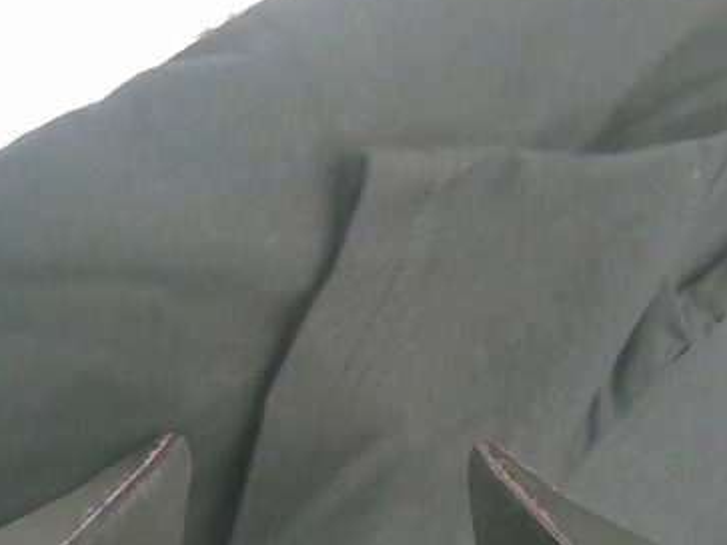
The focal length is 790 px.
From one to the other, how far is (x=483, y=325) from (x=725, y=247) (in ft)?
0.347

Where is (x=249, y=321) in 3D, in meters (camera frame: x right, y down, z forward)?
(-0.022, 0.010, 0.151)

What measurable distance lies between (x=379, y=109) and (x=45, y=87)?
0.203ft

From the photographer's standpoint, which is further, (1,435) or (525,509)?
(1,435)

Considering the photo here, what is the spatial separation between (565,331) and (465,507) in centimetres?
5.0

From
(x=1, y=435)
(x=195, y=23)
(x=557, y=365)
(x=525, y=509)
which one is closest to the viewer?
(x=525, y=509)

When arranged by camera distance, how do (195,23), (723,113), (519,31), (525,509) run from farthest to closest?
(723,113), (519,31), (195,23), (525,509)

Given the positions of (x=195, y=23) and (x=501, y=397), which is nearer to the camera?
(x=195, y=23)

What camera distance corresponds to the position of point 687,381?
0.816 ft

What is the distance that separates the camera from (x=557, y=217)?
182 millimetres

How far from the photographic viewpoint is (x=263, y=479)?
15.9cm

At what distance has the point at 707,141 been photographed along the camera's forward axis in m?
0.205

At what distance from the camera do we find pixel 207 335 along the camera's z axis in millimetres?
146

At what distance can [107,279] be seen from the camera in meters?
0.133

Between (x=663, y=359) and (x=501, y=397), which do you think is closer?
(x=501, y=397)

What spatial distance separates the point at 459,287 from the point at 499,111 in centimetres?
3.9

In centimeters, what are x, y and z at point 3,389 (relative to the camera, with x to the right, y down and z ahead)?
(-6.1, 2.0, 12.8)

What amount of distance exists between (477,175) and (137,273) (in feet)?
0.242

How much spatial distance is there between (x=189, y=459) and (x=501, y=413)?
3.10 inches

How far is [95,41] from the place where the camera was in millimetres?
143

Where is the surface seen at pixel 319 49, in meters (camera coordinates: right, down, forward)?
(-0.008, -0.041, 0.152)

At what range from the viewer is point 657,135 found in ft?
0.680

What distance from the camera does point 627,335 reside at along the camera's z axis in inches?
8.49
